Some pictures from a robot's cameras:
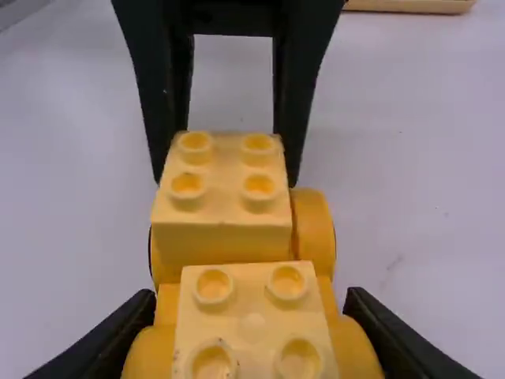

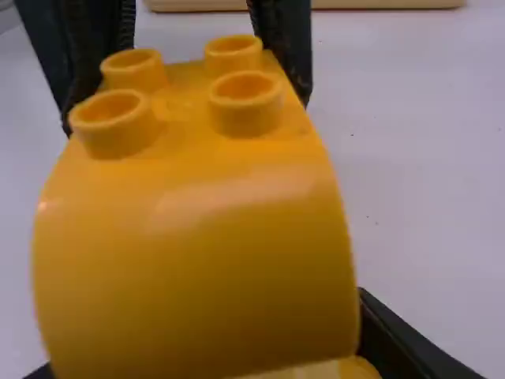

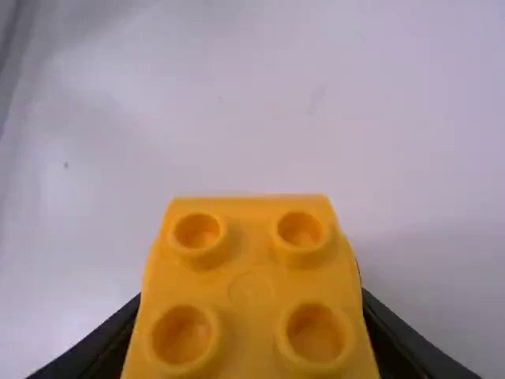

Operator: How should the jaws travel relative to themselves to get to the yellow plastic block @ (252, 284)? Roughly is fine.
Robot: left by 0 centimeters / up by 3 centimeters / back by 2 centimeters
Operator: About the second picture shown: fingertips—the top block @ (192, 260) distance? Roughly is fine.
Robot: 6 centimeters
